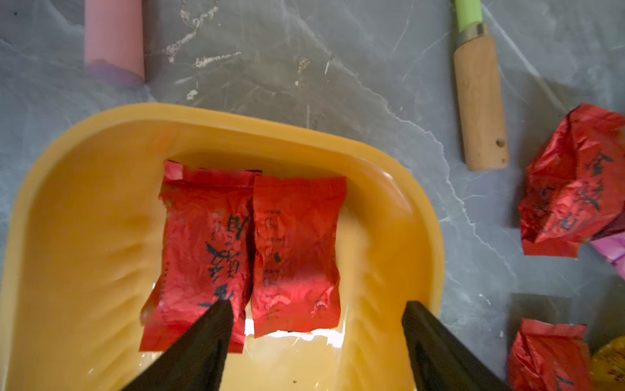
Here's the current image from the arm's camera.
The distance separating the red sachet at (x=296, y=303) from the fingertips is 3 centimeters.
